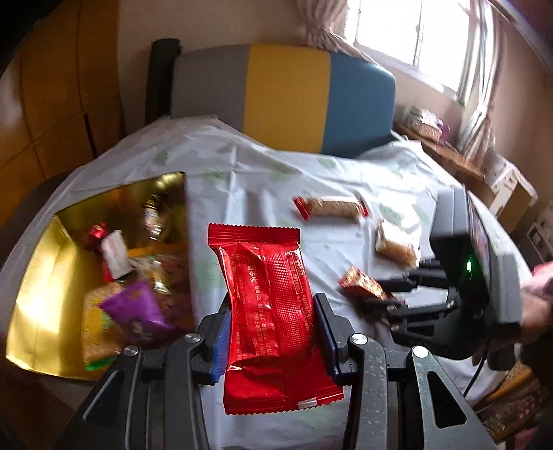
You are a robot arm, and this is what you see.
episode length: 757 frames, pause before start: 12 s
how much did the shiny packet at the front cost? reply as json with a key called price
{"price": "can't tell from the photo"}

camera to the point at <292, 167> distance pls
15.2 inches

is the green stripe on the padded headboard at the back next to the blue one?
there's no green stripe, the one next to the blue is yellow

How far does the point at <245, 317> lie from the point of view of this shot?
4.0 inches

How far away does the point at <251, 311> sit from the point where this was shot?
4.1 inches

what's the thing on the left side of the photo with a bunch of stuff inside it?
it's an open box with a shiny gold inside, holding several packets.

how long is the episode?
757 frames

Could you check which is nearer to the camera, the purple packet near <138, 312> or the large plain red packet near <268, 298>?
The large plain red packet

